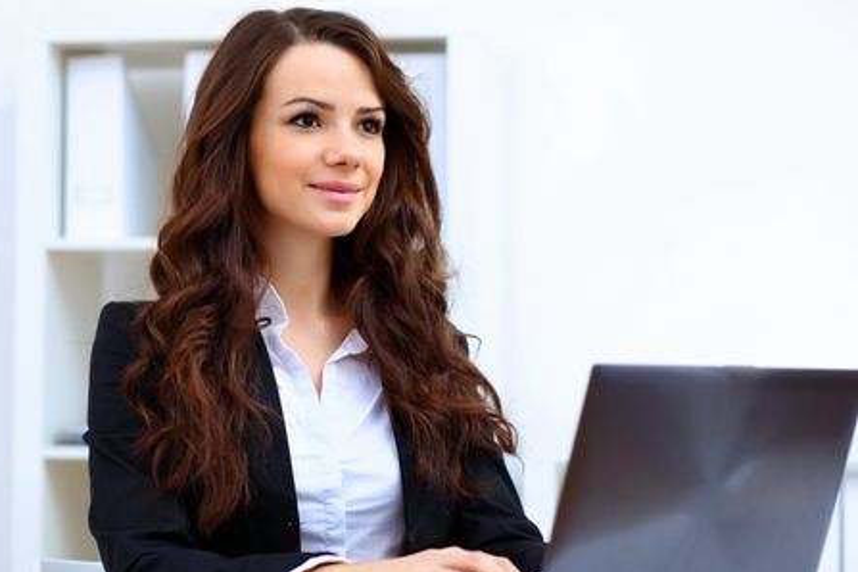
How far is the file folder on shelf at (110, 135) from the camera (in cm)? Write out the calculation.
Opposite edges: (107, 53), (107, 240)
True span ≈ 37.1 cm
Span in pixels = 240 - 53 = 187 px
Focal length ≈ 1590 px
Distance = focal length × true span / span in pixels = 1590 × 37.1 / 187 = 315.4 cm
